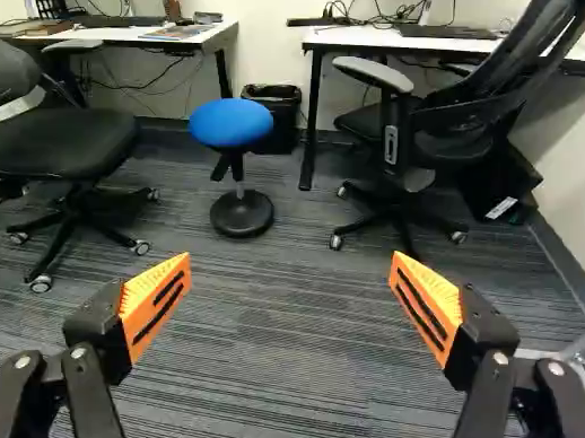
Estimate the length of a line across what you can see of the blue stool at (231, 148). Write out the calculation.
True size: about 60.5 cm
Opposite edges: (231, 98), (232, 236)
Size in the image = sqrt((232 - 231)^2 + (236 - 98)^2) = 138 px
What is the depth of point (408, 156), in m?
0.88
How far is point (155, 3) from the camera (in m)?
1.59
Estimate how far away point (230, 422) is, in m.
0.78
